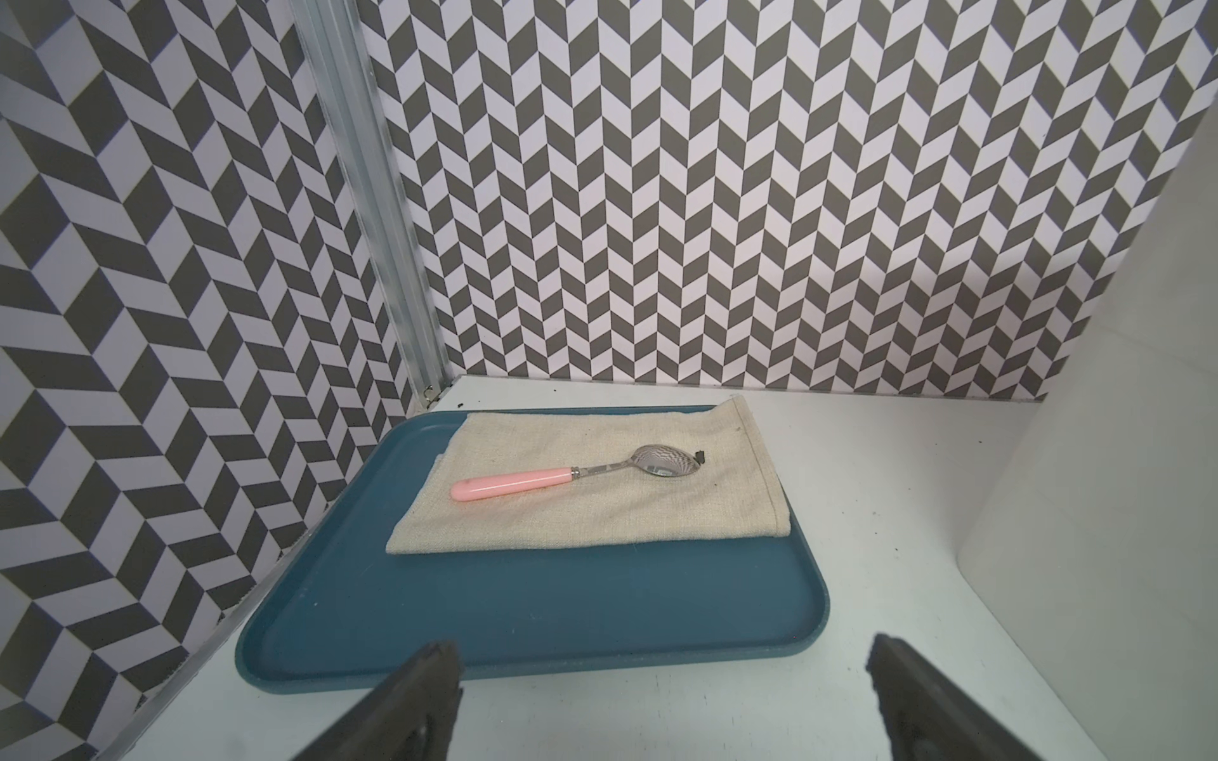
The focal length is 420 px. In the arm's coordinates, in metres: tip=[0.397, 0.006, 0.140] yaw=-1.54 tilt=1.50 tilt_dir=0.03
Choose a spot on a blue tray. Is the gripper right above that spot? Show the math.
Blue tray: pixel (657, 604)
Going straight down, the gripper lands: below the image
Error right in the image ≈ 0.009 m
Error up in the image ≈ 0.103 m
Image right, in the arm's axes = (cos(yaw), sin(yaw)) = (cos(-1.54), sin(-1.54)) = (0.031, -1.000)
Image up, in the arm's axes = (-sin(yaw), cos(yaw)) = (1.000, 0.031)
Move = error right * image right + error up * image up = 0.009 * (0.031, -1.000) + 0.103 * (1.000, 0.031) = (0.103, -0.006) m
New position = tip + move = (0.397, 0.006) + (0.103, -0.006) = (0.500, 0.000) m
Length of the move = sqrt(0.103^2 + (-0.006)^2) = 0.103 m
Lined up (within 0.02 m)? 0.103 >= 0.02, so no
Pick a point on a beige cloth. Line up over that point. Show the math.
Beige cloth: pixel (628, 505)
Going straight down, the gripper lands: below the image
Error right in the image ≈ -0.009 m
Error up in the image ≈ 0.163 m
Image right, in the arm's axes = (cos(yaw), sin(yaw)) = (cos(-1.54), sin(-1.54)) = (0.031, -1.000)
Image up, in the arm's axes = (-sin(yaw), cos(yaw)) = (1.000, 0.031)
Move = error right * image right + error up * image up = -0.009 * (0.031, -1.000) + 0.163 * (1.000, 0.031) = (0.163, 0.014) m
New position = tip + move = (0.397, 0.006) + (0.163, 0.014) = (0.560, 0.020) m
Length of the move = sqrt(0.163^2 + 0.014^2) = 0.164 m
Lined up before moving (within 0.02 m)? 0.164 >= 0.02, so no
